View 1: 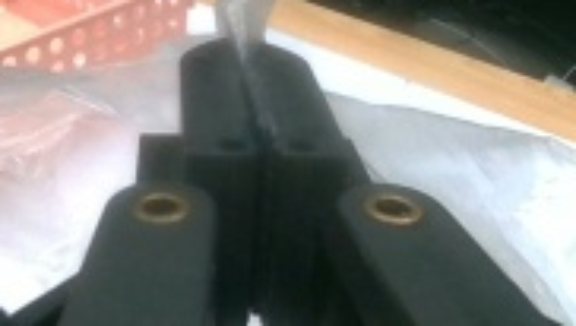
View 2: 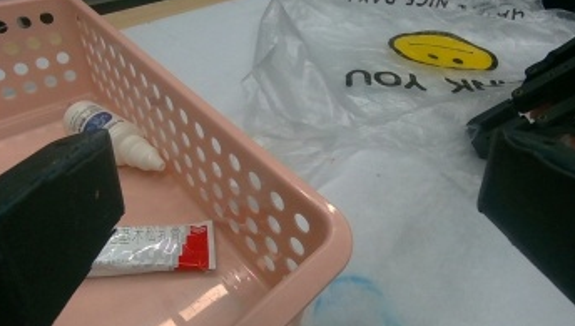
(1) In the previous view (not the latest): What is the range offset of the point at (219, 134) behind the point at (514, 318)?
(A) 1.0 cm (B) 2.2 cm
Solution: (B)
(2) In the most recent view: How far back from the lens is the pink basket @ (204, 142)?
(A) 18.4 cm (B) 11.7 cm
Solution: (A)
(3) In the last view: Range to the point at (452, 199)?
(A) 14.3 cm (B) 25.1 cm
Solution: (B)
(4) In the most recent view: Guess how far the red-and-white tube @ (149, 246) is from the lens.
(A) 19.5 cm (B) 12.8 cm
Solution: (A)
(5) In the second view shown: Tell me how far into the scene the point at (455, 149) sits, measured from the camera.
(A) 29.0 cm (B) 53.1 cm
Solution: (A)
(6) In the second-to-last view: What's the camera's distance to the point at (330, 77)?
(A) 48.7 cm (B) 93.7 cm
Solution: (A)
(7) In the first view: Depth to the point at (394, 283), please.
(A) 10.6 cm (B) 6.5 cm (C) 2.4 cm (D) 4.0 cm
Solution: (B)
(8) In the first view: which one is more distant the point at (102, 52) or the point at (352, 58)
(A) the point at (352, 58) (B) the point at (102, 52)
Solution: (A)
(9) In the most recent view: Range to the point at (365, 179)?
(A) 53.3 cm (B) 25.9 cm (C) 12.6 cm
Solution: (B)
